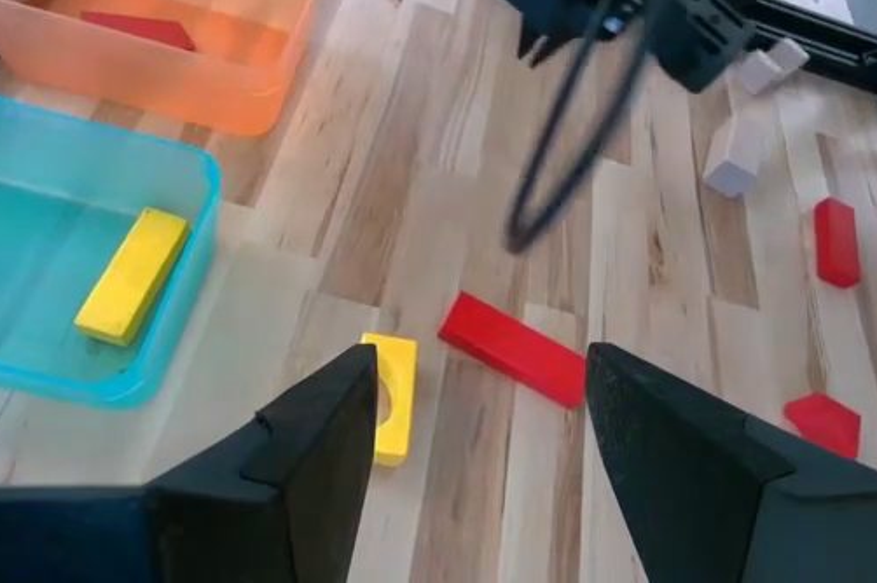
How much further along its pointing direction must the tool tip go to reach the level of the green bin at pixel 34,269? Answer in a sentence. The remaining forward travel before the fingers are even with the green bin at pixel 34,269 is 18.3 cm.
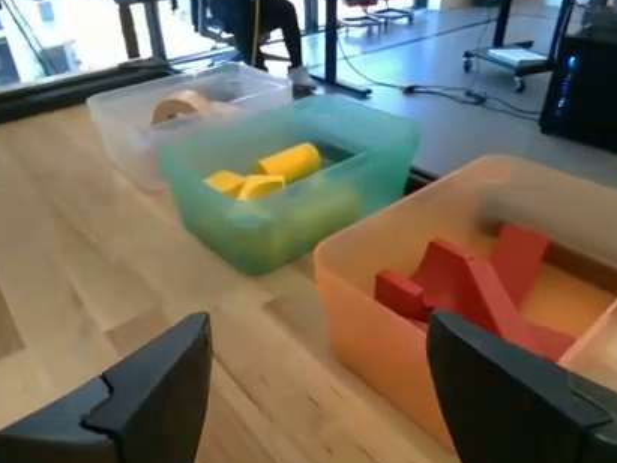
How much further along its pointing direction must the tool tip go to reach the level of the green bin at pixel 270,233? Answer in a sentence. The remaining forward travel before the fingers are even with the green bin at pixel 270,233 is 21.9 cm.
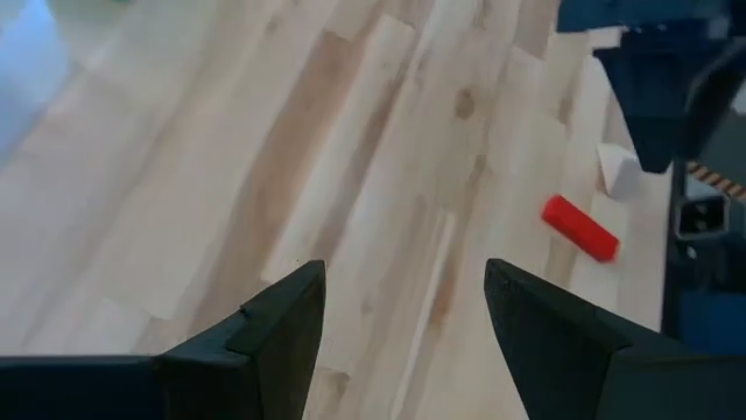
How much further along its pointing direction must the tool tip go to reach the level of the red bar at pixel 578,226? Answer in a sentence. The remaining forward travel before the fingers are even with the red bar at pixel 578,226 is 22.2 cm.
